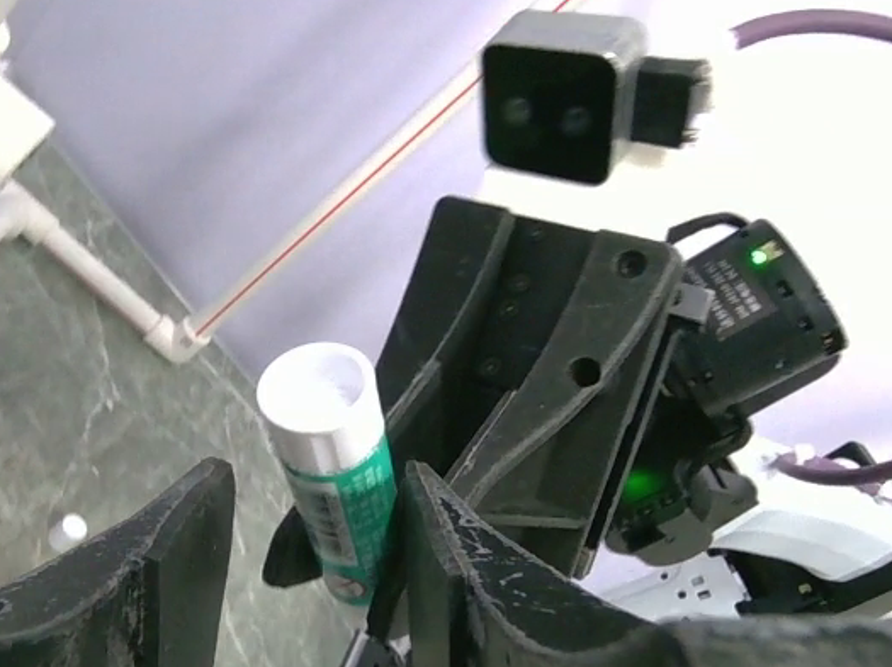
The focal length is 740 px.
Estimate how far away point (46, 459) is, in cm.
56.1
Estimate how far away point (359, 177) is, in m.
0.604
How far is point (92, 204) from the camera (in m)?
0.791
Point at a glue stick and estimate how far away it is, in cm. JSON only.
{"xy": [320, 408], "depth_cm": 11.4}
